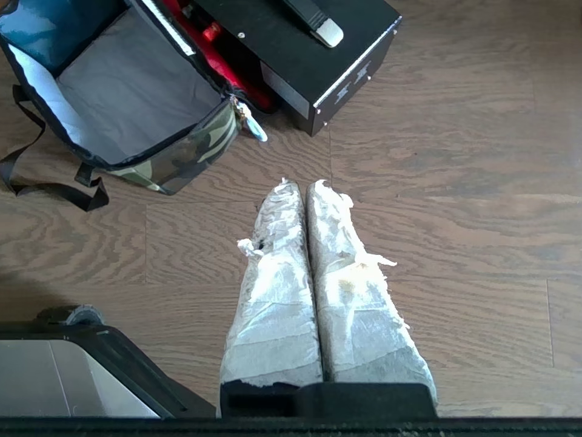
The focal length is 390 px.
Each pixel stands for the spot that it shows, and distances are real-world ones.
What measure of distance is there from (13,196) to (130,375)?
44.1cm

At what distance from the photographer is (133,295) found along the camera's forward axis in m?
0.606

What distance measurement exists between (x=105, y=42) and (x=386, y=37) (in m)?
0.458

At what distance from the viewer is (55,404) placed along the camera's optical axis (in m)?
0.351

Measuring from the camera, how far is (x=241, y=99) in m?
0.519

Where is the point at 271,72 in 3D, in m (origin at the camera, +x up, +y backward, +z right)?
(0.187, -0.501, -0.026)

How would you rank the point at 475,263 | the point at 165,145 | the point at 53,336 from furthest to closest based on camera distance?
the point at 475,263, the point at 165,145, the point at 53,336

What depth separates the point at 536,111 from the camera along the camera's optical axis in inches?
24.44

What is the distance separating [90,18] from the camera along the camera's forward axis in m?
0.600

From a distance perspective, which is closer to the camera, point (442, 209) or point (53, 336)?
point (53, 336)

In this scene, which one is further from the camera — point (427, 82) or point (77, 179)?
point (427, 82)

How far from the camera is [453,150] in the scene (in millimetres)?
617

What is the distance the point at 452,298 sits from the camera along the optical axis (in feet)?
1.962

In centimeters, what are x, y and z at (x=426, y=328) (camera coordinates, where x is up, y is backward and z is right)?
(-16.4, -59.6, 20.2)

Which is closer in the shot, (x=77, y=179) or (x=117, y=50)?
(x=77, y=179)

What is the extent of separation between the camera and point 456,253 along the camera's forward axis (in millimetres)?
603

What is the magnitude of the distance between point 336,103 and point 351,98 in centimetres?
7.9

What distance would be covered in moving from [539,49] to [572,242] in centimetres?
30.2

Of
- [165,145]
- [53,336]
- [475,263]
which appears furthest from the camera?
[475,263]

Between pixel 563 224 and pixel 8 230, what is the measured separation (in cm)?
87.7

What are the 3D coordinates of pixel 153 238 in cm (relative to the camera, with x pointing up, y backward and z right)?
(-3.2, -61.3, -22.1)

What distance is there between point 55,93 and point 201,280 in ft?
1.126

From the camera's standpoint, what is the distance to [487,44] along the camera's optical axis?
2.070 feet
